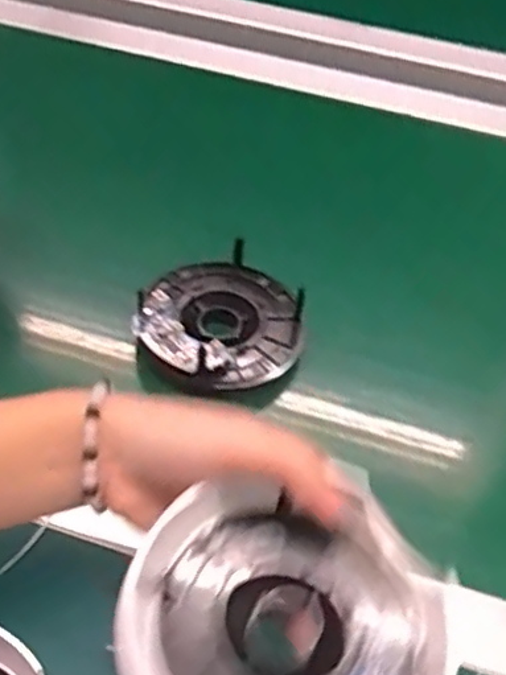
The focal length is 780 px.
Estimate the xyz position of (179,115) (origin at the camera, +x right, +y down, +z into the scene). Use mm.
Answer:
(-71, -200, 770)

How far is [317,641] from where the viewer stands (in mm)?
286

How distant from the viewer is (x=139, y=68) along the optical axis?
0.71m

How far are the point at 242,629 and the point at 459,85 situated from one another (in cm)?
62.9

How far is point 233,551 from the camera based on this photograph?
303mm

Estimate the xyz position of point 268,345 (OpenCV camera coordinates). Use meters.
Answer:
(0.009, 0.007, 0.476)

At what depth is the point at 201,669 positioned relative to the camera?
0.28 m

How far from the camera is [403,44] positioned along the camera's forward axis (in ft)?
2.51

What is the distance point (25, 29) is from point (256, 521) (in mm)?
553

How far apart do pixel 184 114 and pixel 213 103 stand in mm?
29

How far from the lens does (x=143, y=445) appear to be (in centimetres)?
29.5

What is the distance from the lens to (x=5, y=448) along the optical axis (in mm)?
297

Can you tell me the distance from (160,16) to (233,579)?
0.61 meters

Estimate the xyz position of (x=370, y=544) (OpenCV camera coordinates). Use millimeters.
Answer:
(46, 81, 297)

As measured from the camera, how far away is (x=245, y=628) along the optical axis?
289 millimetres

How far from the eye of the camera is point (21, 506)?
0.31 meters
